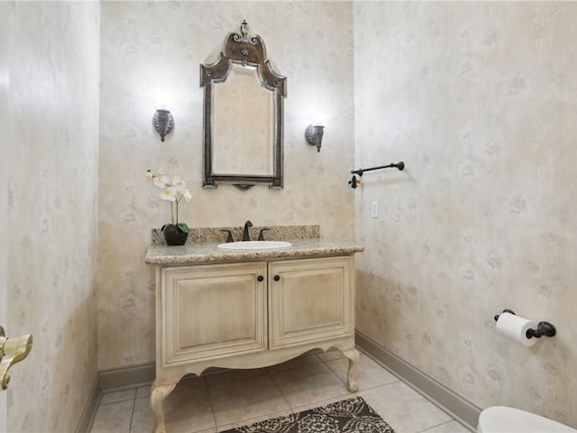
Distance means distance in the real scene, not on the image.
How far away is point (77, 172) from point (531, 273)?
206 cm

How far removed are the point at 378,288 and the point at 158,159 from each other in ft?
5.81

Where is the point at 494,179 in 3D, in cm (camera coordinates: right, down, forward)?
(97, -17, 144)

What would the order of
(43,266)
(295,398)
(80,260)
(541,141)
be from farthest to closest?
(295,398)
(80,260)
(541,141)
(43,266)

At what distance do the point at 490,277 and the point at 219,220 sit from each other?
161 centimetres

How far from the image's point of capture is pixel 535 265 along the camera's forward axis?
129 cm

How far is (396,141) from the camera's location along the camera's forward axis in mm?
2088

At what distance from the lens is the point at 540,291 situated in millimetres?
1269

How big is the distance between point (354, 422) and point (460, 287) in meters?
0.90

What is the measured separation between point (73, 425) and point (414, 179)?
7.11 feet

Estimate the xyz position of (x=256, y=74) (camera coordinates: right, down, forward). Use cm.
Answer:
(-23, -102, 222)

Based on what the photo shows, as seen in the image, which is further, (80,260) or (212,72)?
(212,72)

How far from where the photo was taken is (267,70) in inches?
87.9

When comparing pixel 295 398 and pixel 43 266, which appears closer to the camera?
pixel 43 266

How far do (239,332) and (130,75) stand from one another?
5.59 feet

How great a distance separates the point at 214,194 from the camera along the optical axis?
2.13 metres

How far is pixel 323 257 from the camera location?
179 cm

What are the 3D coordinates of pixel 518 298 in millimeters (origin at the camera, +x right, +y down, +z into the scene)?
(1013, 360, 1351)

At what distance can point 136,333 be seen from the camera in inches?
78.1

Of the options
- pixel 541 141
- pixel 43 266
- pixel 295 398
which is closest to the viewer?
pixel 43 266

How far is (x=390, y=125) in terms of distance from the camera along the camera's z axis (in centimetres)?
215

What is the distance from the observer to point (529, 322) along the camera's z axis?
124 centimetres
